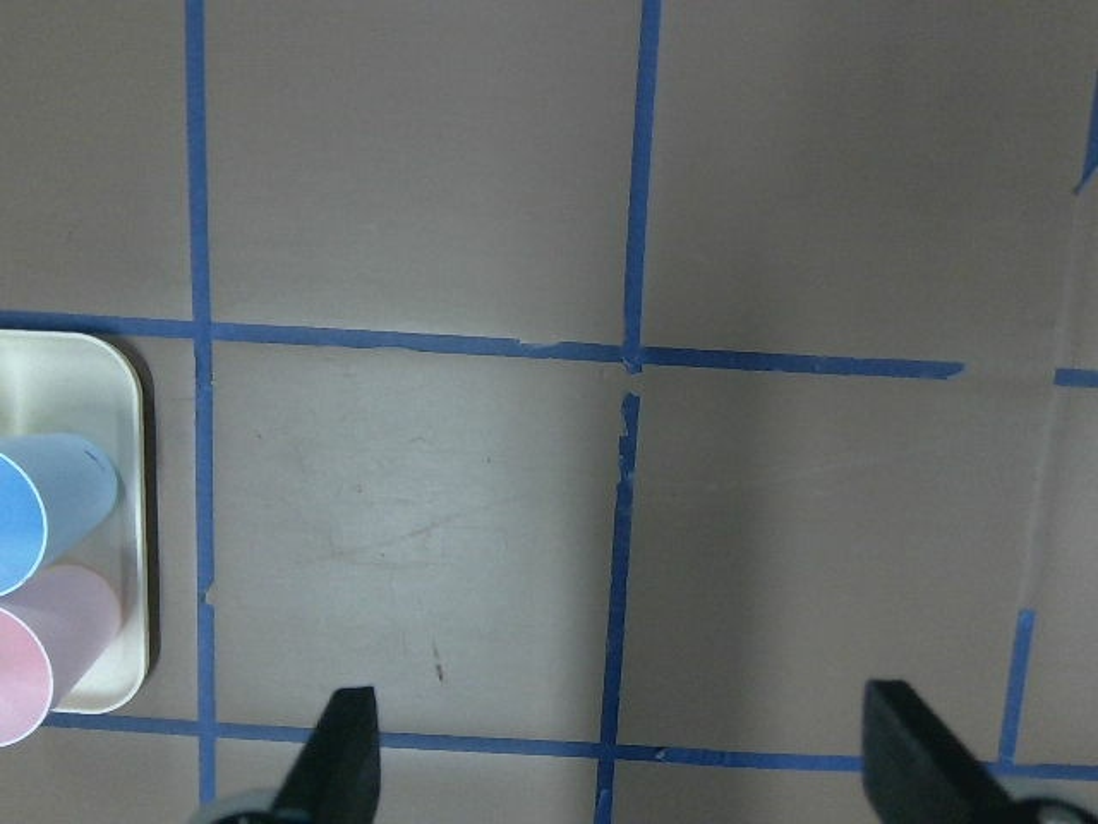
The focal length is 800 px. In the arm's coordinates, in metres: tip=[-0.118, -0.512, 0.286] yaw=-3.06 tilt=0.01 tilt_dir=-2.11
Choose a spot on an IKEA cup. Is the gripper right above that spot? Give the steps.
IKEA cup: at (59, 481)
Spot straight below the gripper: (576, 461)
Offset right in the image ~ -0.259 m
Offset up in the image ~ 0.005 m (measured in the arm's xy plane; from this camera angle, the point appears below the landing spot)
Image right, in the arm's axes = (cos(yaw), sin(yaw)) = (cos(-3.06), sin(-3.06)) = (-0.997, -0.082)
Image up, in the arm's axes = (-sin(yaw), cos(yaw)) = (0.082, -0.997)
Move = offset right * image right + offset up * image up = -0.259 * (-0.997, -0.082) + 0.005 * (0.082, -0.997) = (0.259, 0.016) m
Goal = tip + move = (-0.118, -0.512) + (0.259, 0.016) = (0.141, -0.496) m
Length of the move = sqrt(0.259**2 + 0.016**2) = 0.259 m
Lined up (within 0.02 m)? 0.259 >= 0.02, so no
